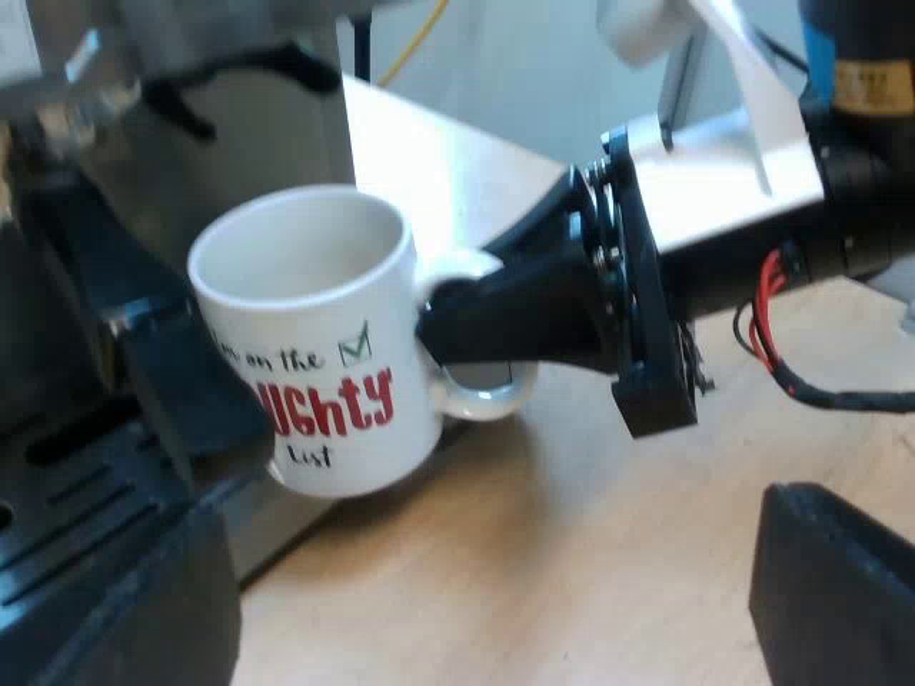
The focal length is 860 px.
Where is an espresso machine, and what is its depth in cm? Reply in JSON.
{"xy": [236, 129], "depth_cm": 42.5}
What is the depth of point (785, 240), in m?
0.271
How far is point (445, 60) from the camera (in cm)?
145.3
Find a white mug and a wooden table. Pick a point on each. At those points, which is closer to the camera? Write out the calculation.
White mug: pixel (308, 336), depth ≈ 28.6 cm
Wooden table: pixel (572, 572), depth ≈ 40.9 cm
Compare the depths: 28.6 < 40.9
Closer: white mug
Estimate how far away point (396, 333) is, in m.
0.305
